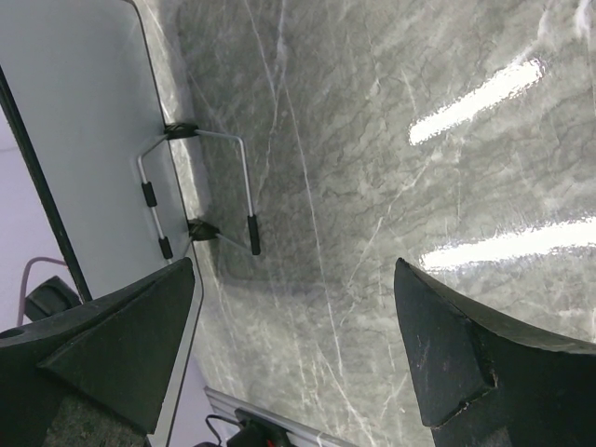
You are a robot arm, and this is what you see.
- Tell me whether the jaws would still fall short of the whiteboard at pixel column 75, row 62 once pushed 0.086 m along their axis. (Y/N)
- Y
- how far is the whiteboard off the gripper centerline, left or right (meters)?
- 0.174 m left
